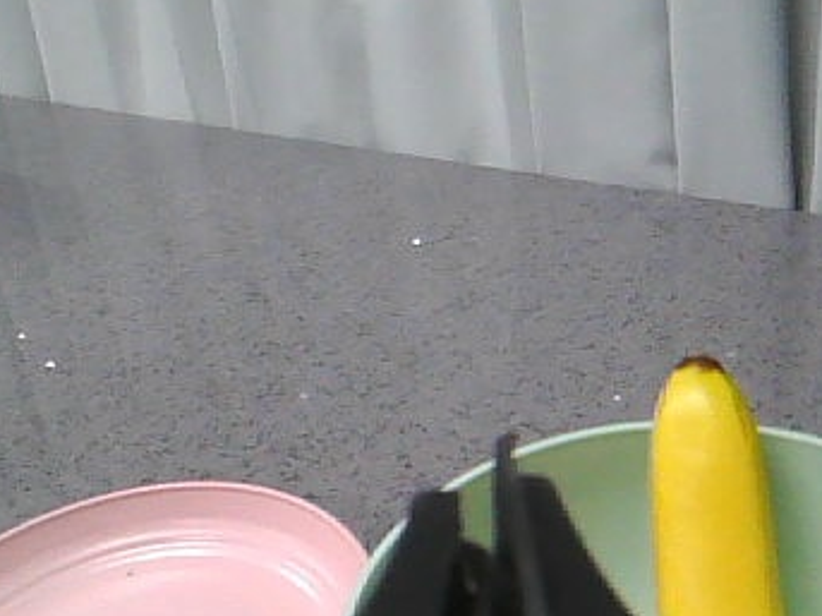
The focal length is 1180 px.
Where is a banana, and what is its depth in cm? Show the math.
Pixel: (715, 530)
Opposite edges: (657, 578), (774, 564)
Span in the image = sqrt((774 - 657)^2 + (578 - 564)^2) = 118 px
True span ≈ 3.6 cm
Distance from the camera = focal length * true span / span in the image = 1180 * 3.6 / 118 = 36.0 cm
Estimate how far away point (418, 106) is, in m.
0.948
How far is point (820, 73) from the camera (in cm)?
74.8
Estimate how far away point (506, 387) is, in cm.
63.5
